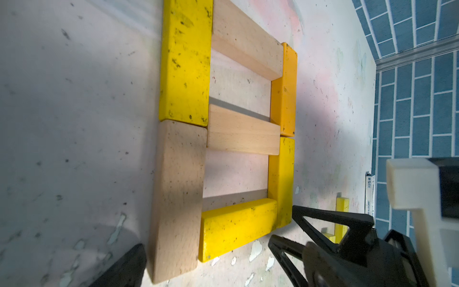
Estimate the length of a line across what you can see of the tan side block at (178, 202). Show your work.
Actual size ~ 3.0 cm
Edges: (152, 201), (202, 204)
Size in pixels = sqrt((202 - 152)**2 + (204 - 201)**2) = 50 px
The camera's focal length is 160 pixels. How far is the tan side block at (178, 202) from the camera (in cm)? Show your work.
Depth = focal length * actual size / size in pixels = 160 * 3.0 / 50 = 9.6 cm
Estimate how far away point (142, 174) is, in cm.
9.8
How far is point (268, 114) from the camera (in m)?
0.18
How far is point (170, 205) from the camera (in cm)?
9.6
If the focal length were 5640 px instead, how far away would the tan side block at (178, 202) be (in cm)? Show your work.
Depth = focal length * actual size / size in pixels = 5640 * 3.0 / 50 = 338.4 cm
